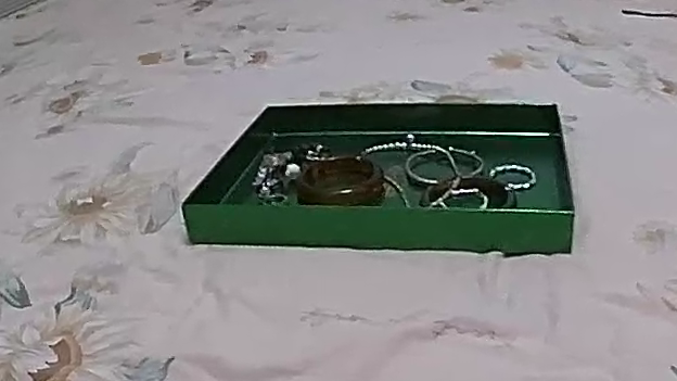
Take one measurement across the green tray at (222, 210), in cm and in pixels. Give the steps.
Physical size ~ 31.1 cm
Edge pixels: (207, 175), (569, 179)
Size in the image = sqrt((569 - 207)**2 + (179 - 175)**2) = 362 px
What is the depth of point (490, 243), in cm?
47.6
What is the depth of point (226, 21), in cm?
114.5
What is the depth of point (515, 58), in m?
0.869
